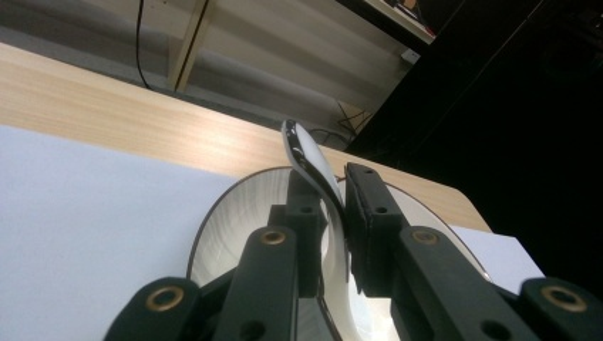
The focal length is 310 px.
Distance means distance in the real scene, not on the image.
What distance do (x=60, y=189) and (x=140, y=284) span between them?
63mm

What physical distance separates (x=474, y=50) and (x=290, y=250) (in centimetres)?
132.9

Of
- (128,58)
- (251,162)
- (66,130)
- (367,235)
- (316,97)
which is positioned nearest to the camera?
(367,235)

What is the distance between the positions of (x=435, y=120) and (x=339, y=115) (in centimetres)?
93.3

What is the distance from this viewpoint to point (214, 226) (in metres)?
0.15

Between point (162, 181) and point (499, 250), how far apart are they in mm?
394

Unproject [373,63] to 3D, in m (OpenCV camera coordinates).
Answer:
(0.371, -0.558, 1.600)

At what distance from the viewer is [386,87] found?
5.725ft

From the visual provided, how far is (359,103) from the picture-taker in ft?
5.85

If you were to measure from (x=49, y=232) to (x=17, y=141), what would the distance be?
56 mm

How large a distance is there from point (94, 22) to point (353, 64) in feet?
3.87

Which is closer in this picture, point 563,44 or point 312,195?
point 312,195

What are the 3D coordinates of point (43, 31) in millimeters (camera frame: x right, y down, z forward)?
(-962, -517, 1141)

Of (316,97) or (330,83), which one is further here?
(316,97)

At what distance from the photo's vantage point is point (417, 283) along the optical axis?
0.202 ft

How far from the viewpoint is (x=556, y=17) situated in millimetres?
1054

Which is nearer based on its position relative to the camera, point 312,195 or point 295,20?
point 312,195

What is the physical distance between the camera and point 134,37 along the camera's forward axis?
4.524 ft

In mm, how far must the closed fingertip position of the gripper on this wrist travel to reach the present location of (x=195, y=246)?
63

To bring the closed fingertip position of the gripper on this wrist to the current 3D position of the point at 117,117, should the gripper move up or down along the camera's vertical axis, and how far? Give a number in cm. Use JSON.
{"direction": "up", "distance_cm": 4.7}

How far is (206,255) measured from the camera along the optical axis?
142 mm

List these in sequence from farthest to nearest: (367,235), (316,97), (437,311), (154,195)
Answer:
(316,97)
(154,195)
(367,235)
(437,311)

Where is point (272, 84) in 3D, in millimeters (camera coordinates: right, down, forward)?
(-179, -523, 1873)

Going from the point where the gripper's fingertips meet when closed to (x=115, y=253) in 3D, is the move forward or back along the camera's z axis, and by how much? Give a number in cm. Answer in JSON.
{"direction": "forward", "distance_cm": 3.1}

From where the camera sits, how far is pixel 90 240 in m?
0.14

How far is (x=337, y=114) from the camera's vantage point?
212.2 centimetres

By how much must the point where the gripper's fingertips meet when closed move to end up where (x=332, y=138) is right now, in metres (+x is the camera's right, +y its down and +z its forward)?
(0.175, -0.204, 1.784)
